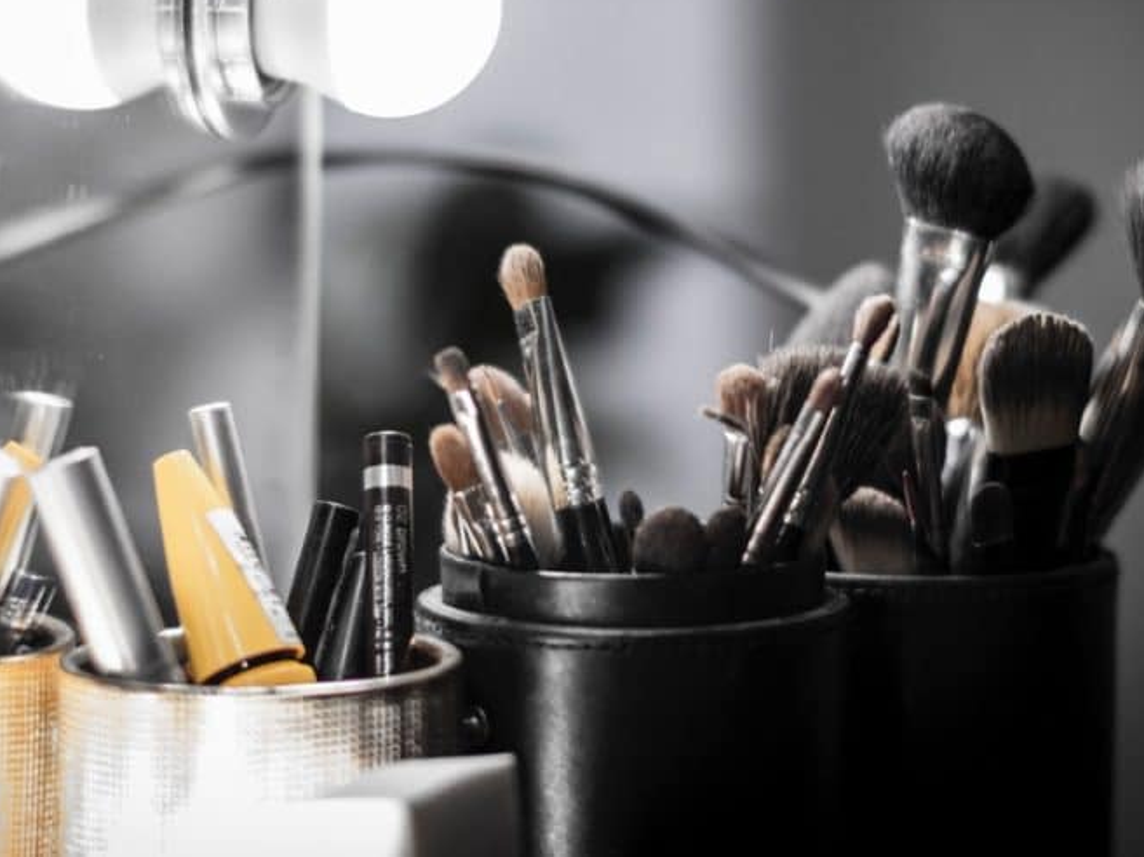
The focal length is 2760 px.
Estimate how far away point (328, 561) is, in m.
0.585
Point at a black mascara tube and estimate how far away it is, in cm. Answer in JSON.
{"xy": [389, 549], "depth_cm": 57.8}
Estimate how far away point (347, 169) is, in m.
0.829
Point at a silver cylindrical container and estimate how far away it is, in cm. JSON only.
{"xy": [230, 744], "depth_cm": 52.8}
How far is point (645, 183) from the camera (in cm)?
84.1
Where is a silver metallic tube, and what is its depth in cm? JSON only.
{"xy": [101, 568], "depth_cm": 53.7}
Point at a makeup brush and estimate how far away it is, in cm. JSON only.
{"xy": [944, 260], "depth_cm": 67.4}
